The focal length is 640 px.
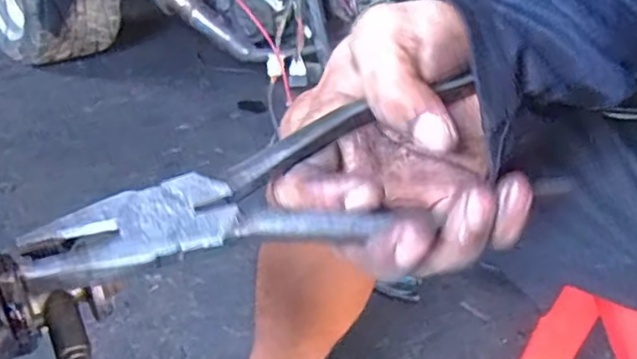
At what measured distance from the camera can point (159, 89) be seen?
1.560m

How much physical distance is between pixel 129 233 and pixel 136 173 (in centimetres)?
107.2

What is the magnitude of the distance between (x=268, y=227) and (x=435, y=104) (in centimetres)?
8.1

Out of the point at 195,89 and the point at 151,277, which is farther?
the point at 195,89

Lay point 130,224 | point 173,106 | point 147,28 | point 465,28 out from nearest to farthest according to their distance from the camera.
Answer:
point 130,224 < point 465,28 < point 173,106 < point 147,28

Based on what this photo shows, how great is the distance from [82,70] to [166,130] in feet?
1.201

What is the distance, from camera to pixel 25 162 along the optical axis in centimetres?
124.9

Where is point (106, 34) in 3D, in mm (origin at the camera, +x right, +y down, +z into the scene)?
(-534, -365, 1612)

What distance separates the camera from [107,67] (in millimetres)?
1627

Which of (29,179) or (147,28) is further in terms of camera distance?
(147,28)

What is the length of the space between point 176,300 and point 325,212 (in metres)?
0.829

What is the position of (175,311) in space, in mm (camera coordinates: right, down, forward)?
(-224, 207, 1003)

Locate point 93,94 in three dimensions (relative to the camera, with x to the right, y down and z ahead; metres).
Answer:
(-0.525, -0.197, 1.491)

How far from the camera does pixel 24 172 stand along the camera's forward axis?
4.010ft

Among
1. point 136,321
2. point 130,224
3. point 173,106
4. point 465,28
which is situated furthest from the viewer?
point 173,106

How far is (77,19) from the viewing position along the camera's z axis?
1.491 m

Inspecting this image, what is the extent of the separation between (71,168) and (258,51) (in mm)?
469

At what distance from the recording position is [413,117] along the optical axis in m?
0.249

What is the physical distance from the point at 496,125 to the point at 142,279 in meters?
0.830

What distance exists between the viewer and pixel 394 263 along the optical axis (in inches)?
9.12

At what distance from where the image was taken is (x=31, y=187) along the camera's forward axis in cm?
118.9

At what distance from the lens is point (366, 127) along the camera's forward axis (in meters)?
0.275

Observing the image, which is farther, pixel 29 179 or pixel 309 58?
pixel 309 58
